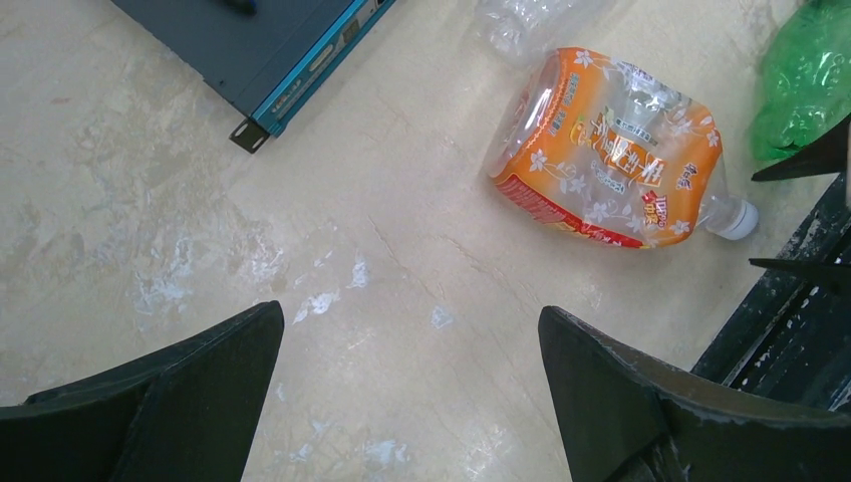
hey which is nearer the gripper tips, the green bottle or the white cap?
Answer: the white cap
